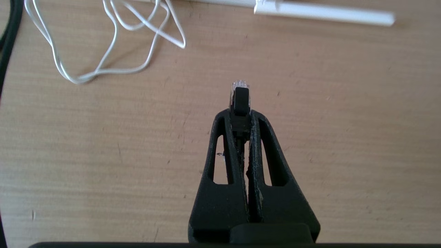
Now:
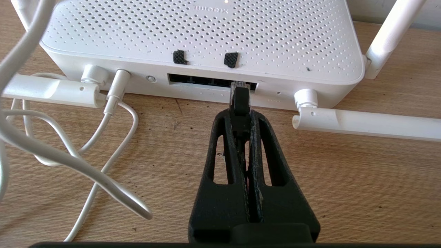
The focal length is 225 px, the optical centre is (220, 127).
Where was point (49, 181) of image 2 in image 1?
[127, 41]
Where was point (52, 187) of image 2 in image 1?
[129, 44]
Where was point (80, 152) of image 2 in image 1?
[145, 22]
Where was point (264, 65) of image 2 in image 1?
out of view
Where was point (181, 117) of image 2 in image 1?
[195, 10]
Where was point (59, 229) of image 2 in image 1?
[138, 62]
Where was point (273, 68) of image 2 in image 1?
out of view
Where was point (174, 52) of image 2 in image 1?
out of view
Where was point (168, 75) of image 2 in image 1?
out of view
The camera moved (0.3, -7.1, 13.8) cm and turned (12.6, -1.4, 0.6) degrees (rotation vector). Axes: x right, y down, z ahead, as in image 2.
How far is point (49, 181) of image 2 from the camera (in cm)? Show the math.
Match in image 1: (127, 41)
Lens distortion: small
With the camera's turn undone = (127, 41) rotated by (-12.6, 1.4, -0.6) degrees = (138, 95)
Parallax in x = 138 - 49 = 89 px
Pixels from centre = 138 - 220 = -82 px
Depth = (focal length * move right - pixels from centre * move ahead) / parallax = (225 * 0.3 - (-82) * 13.8) / 89 = (67.5 - (-1131.6)) / 89 = 1199.1 / 89 = 13.5 cm
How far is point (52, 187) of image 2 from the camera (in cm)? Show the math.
Match in image 1: (129, 44)
Lens distortion: small
With the camera's turn undone = (129, 44) rotated by (-12.6, 1.4, -0.6) degrees = (139, 98)
Parallax in y = 98 - 187 = -89 px
Pixels from centre = 98 - 127 = -29 px
Depth = (focal length * move down - pixels from centre * move ahead) / parallax = (225 * (-7.1) - (-29) * 13.8) / (-89) = (-1597.5 - (-400.2)) / (-89) = -1197.3 / (-89) = 13.5 cm
